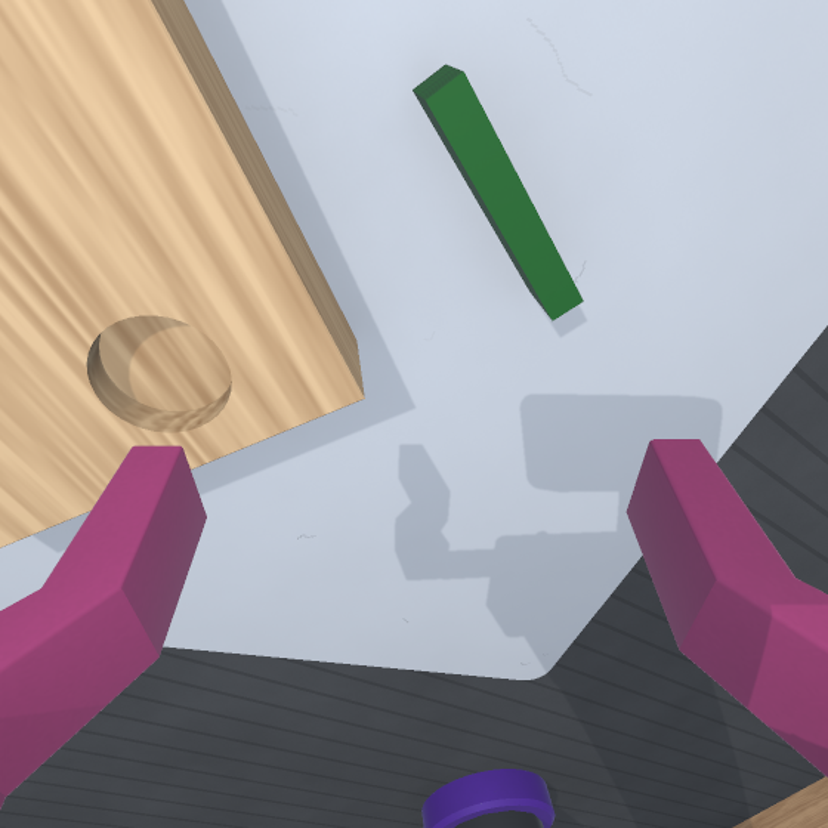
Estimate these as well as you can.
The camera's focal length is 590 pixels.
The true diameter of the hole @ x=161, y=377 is 36 mm.
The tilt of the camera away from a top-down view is 35°.
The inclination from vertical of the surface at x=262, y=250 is 90°.
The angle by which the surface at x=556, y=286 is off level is 0°.
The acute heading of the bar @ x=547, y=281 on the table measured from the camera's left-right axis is 57°.
